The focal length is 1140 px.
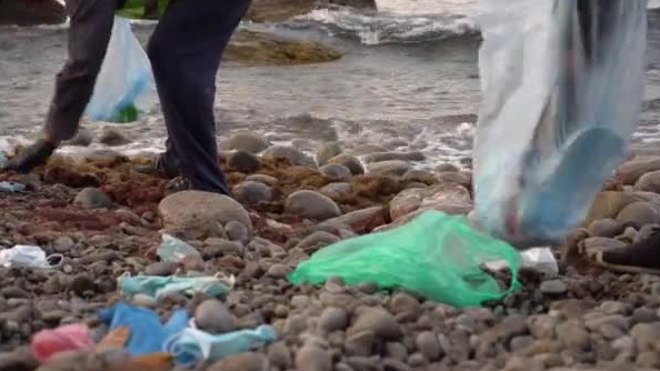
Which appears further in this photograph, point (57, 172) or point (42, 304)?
point (57, 172)

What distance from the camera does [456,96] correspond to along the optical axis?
11074mm

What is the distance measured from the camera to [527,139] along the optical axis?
3.27 meters

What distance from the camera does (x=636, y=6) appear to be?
3.37 meters

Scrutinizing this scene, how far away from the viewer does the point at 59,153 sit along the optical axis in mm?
7442

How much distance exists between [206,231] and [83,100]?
1046 millimetres

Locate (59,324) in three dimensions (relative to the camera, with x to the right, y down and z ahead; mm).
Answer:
(-700, 361, 2948)

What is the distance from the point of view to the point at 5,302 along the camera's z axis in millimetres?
3201

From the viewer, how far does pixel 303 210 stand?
5.62 m

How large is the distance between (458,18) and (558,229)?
15.7 meters

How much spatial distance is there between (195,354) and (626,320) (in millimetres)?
1139

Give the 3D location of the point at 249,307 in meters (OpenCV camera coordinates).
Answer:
(-0.22, 0.33, 3.06)

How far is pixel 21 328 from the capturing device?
9.55ft

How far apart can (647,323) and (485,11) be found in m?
1.13

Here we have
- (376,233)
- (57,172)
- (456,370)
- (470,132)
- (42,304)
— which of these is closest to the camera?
(456,370)

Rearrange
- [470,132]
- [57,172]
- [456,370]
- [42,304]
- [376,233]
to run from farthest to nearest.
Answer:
[470,132], [57,172], [376,233], [42,304], [456,370]

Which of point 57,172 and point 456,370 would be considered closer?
point 456,370

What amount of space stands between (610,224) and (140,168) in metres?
2.69

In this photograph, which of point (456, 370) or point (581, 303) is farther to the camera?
point (581, 303)

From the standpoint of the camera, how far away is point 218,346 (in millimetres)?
2642

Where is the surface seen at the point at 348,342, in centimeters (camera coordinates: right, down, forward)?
(4, 37, 270)

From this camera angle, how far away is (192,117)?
5.00 m

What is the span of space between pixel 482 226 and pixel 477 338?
55 cm
